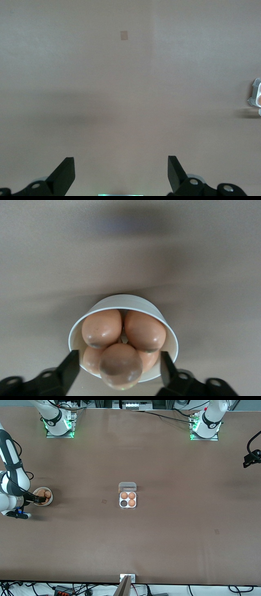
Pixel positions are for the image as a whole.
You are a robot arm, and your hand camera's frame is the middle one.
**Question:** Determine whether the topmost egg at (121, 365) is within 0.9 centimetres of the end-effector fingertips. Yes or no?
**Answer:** No

